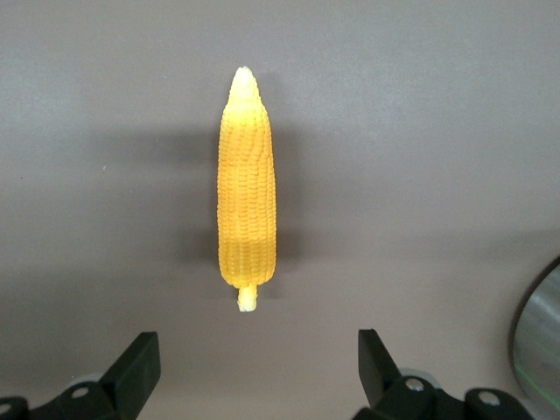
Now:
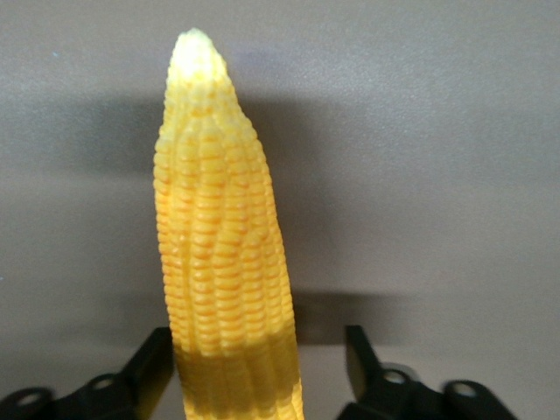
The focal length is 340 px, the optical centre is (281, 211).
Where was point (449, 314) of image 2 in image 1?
[360, 202]
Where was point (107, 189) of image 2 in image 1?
[186, 141]
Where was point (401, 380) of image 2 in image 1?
on the gripper
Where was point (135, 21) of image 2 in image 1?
[202, 62]
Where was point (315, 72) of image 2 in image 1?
[285, 82]
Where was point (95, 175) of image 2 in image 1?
[181, 135]
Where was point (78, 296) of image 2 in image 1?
[169, 199]
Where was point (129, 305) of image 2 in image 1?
[195, 203]
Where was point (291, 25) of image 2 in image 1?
[273, 61]
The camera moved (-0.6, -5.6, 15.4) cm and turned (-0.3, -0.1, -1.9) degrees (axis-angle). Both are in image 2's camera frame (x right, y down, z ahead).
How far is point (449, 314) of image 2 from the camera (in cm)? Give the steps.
Same point in image 1: (360, 202)
Lens distortion: small
With the camera's turn undone = (360, 202) rotated by (0.3, 0.1, 1.9) degrees = (361, 203)
Parallax in y = 203 − 314 = -111 px
Pixels from centre = 203 − 211 = -8 px
Depth = (focal length × move down − pixels from centre × move ahead) / parallax = (340 × (-5.6) − (-8) × 15.4) / (-111) = (-1904 − (-123.2)) / (-111) = -1780.8 / (-111) = 16.0 cm
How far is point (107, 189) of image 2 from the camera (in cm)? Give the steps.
Same point in image 1: (186, 141)
Lens distortion: small
With the camera's turn undone = (186, 141) rotated by (0.3, 0.1, 1.9) degrees = (189, 136)
Parallax in x = 189 − 107 = 82 px
Pixels from centre = 189 − 281 = -92 px
Depth = (focal length × move right − pixels from centre × move ahead) / parallax = (340 × (-0.6) − (-92) × 15.4) / 82 = (-204 − (-1416.8)) / 82 = 1212.8 / 82 = 14.8 cm
